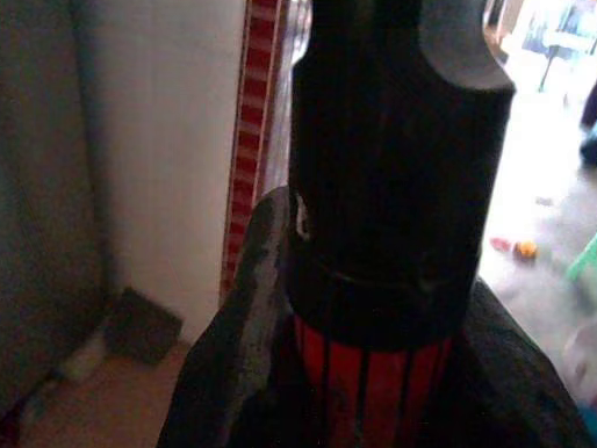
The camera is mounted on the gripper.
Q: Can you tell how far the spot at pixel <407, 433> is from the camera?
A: The depth is 6 cm.
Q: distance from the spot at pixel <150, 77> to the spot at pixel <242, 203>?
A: About 29 cm apart.
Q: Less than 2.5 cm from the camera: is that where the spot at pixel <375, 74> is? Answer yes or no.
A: no
